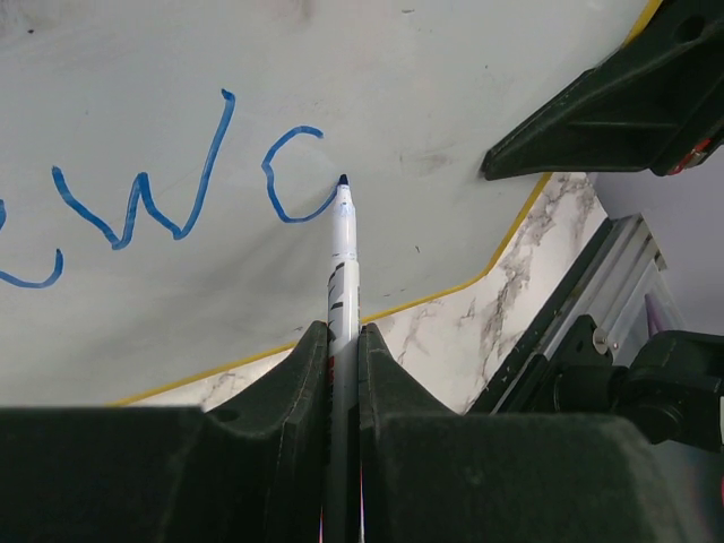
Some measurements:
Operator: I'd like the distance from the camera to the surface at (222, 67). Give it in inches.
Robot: 4.2 in.
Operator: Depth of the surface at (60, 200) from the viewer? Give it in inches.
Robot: 4.6 in.
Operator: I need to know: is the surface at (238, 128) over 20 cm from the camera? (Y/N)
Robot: N.
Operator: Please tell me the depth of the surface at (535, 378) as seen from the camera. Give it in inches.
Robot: 17.0 in.
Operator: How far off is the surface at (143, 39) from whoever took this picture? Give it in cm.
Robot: 9.5 cm.
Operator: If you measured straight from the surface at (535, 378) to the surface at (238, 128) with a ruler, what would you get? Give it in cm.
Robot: 39.6 cm.
